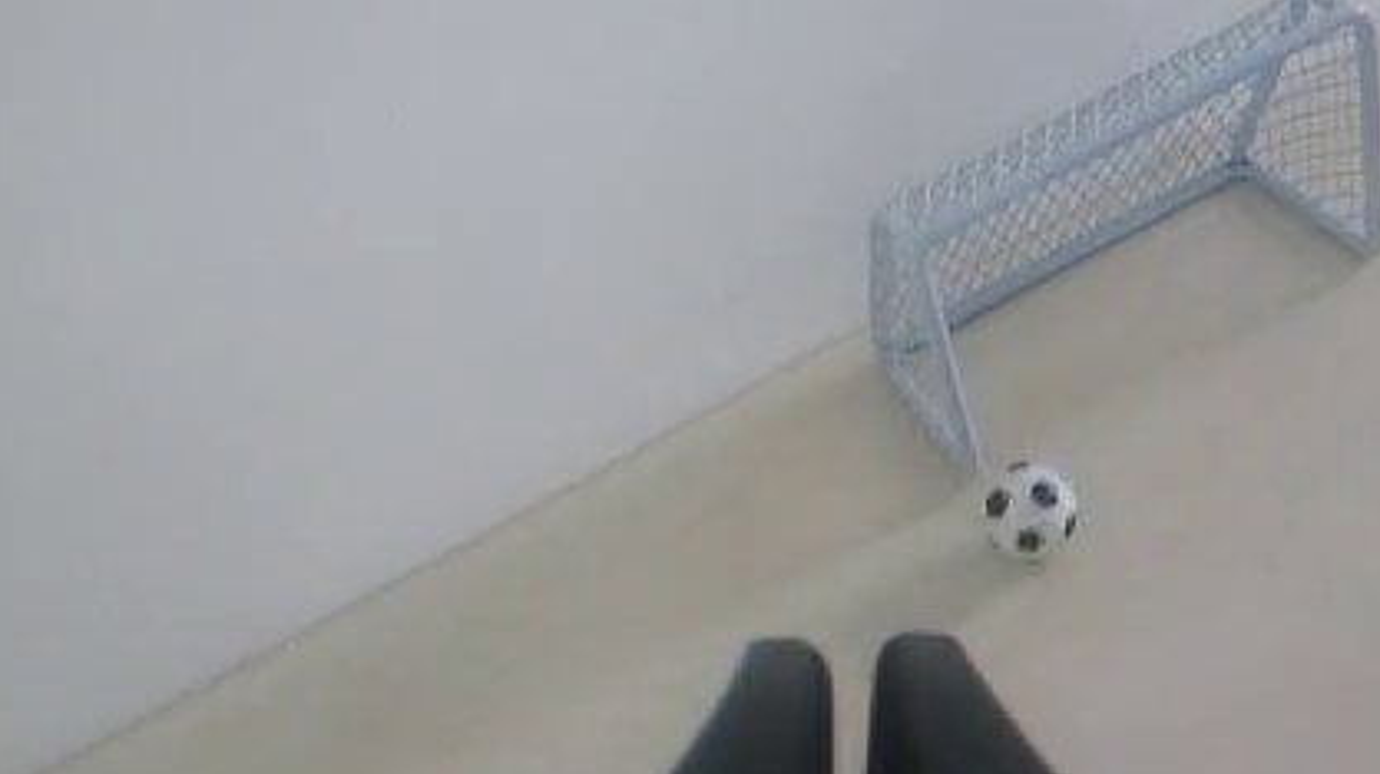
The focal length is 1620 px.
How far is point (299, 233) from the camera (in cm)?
58.6
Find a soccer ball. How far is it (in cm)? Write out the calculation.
Location: (1034, 507)
Edges: (1030, 464), (1030, 560)
Size in pixels = 560 − 464 = 96 px
Real size ≈ 3.7 cm
Distance from the camera = focal length × real size ÷ size in pixels = 1620 × 3.7 ÷ 96 = 62.4 cm
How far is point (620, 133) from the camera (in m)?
0.62
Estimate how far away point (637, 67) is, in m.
0.61
